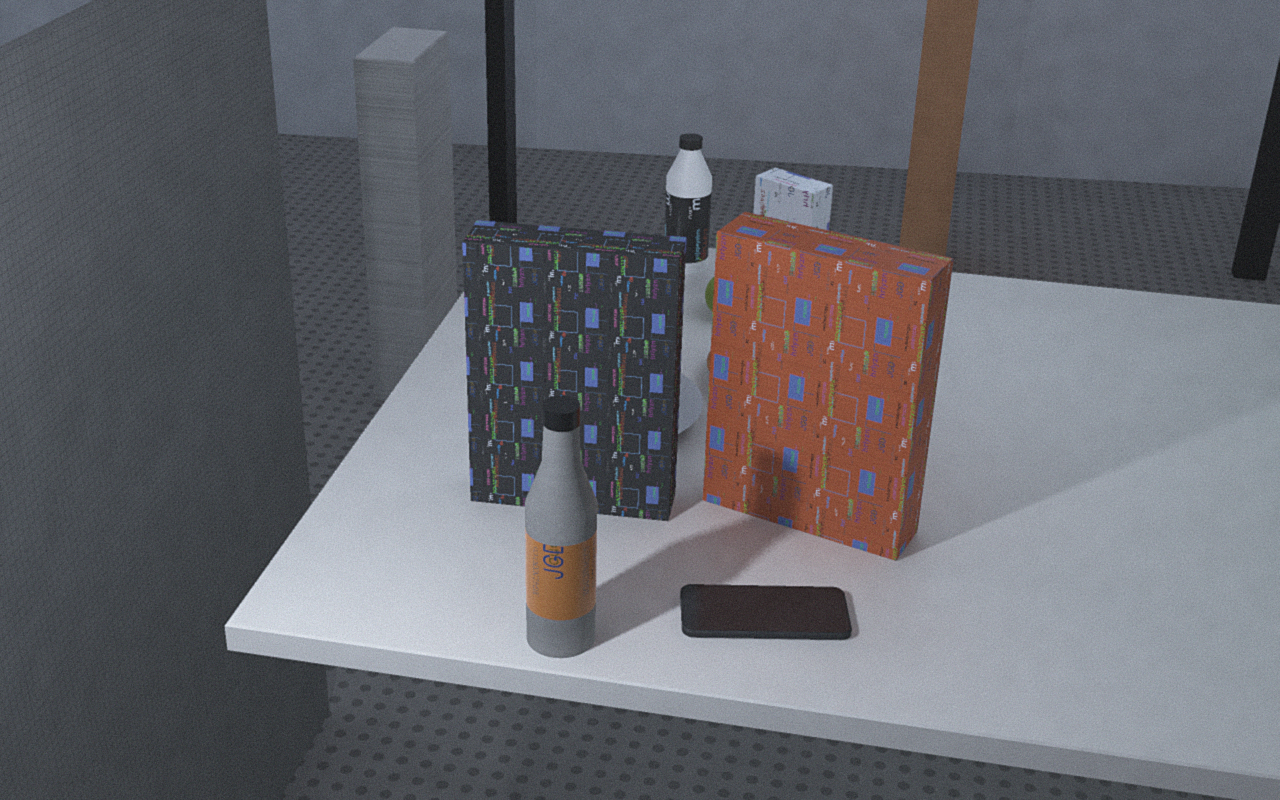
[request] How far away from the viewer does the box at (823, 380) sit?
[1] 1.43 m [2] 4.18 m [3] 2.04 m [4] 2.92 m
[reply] [1]
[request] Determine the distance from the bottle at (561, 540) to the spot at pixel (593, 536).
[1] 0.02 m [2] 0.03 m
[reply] [2]
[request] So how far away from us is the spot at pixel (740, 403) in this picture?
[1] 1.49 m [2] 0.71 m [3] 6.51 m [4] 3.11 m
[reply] [1]
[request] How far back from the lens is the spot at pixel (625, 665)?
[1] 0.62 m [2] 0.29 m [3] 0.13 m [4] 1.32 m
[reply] [4]
